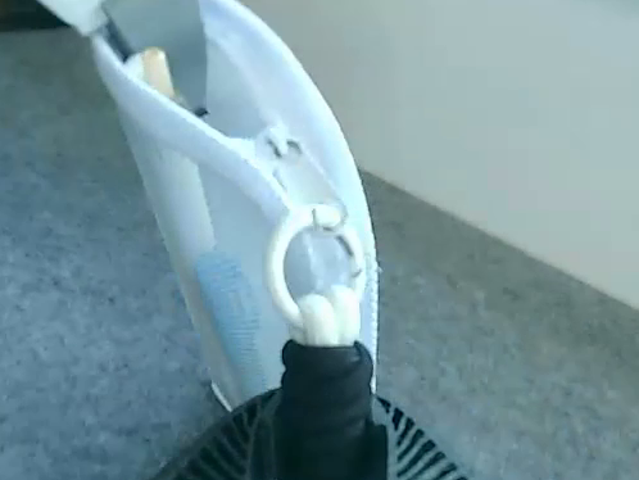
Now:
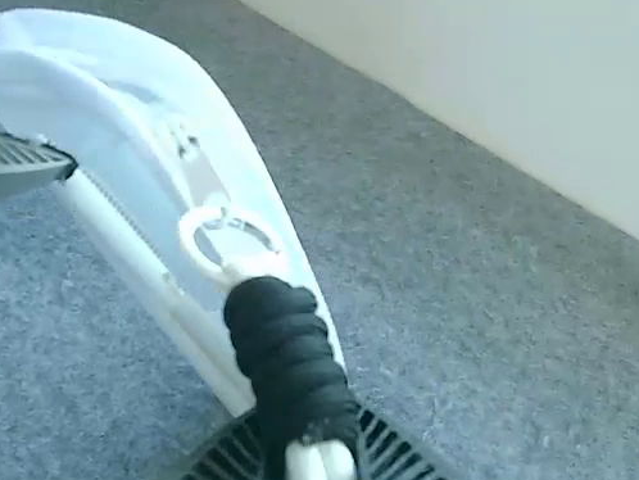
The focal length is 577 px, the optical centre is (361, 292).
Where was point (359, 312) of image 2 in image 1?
hidden
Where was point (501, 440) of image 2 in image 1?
out of view
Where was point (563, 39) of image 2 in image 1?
[491, 86]
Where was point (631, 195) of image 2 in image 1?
[573, 238]
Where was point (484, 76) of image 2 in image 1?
[415, 127]
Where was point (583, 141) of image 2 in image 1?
[519, 186]
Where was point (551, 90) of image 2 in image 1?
[483, 137]
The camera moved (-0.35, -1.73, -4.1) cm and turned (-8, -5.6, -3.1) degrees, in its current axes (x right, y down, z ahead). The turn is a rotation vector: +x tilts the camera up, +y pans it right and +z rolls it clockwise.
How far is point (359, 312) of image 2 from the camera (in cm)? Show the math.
Same point in image 1: hidden, so can't triangulate
Depth by eye ≈ 38.6 cm
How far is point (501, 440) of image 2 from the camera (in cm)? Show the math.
Same point in image 1: out of view, so can't triangulate
Depth by eye ≈ 34.4 cm
